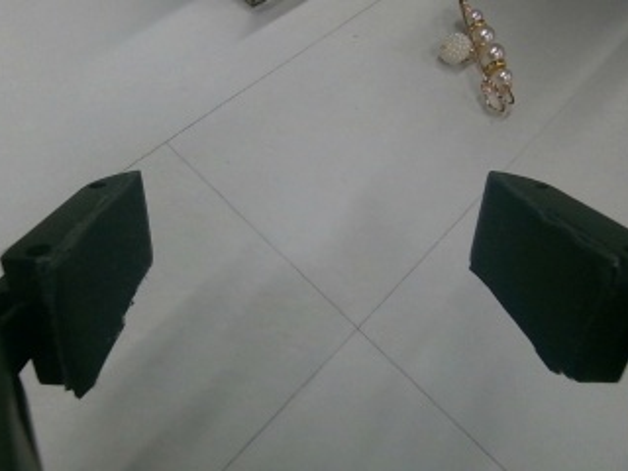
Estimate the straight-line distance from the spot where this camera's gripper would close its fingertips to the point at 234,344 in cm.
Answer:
4.4

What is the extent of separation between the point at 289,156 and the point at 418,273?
61mm

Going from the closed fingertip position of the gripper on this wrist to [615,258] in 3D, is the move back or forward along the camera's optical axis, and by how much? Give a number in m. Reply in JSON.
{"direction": "back", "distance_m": 0.040}

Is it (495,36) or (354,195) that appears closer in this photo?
(354,195)

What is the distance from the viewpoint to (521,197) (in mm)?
87

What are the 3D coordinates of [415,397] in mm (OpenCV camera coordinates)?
(28, 46, 123)

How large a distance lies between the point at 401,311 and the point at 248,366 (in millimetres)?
49

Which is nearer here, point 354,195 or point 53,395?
point 53,395

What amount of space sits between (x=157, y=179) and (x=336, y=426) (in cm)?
9.7

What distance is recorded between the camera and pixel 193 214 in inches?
5.48

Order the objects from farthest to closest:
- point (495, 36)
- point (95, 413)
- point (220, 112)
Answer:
1. point (495, 36)
2. point (220, 112)
3. point (95, 413)

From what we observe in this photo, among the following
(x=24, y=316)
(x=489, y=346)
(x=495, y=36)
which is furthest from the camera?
(x=495, y=36)

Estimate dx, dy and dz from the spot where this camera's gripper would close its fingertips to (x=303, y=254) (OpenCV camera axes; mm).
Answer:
(-1, 11, 30)

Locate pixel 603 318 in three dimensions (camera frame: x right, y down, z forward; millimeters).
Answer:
(46, 13, 71)

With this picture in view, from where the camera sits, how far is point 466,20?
18.5 cm

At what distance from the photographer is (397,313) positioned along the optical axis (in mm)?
133

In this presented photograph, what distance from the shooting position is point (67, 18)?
0.563 feet

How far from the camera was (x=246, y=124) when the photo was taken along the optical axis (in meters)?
0.158

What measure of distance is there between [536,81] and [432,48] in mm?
45

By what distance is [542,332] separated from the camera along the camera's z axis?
83mm

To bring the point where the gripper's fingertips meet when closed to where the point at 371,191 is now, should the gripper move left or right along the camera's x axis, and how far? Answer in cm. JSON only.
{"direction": "right", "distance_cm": 2.3}

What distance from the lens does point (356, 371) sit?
12.4 cm

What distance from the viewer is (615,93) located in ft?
0.609

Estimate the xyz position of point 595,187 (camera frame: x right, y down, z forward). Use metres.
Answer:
(0.103, -0.018, 0.163)

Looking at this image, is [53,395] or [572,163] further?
[572,163]

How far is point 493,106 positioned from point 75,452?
0.183 m

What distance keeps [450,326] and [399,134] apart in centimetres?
7.4
